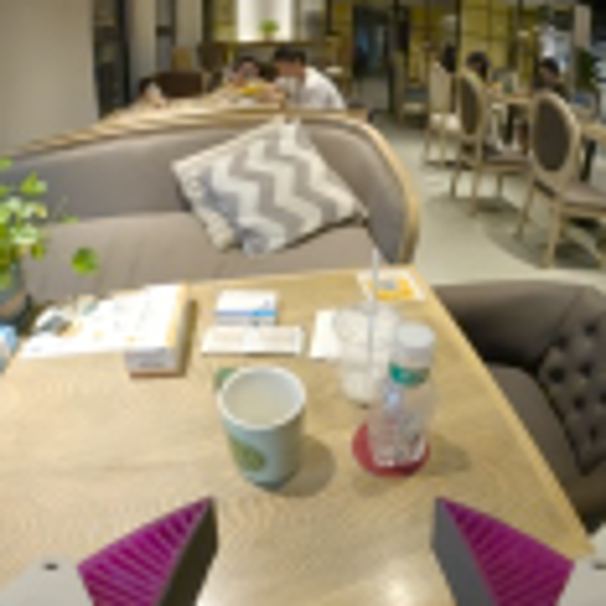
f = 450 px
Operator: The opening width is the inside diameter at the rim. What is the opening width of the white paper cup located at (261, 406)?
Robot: 3 in.
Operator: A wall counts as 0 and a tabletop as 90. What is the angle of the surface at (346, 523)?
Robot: 90 deg.
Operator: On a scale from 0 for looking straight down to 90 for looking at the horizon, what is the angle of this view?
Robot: 56 deg.
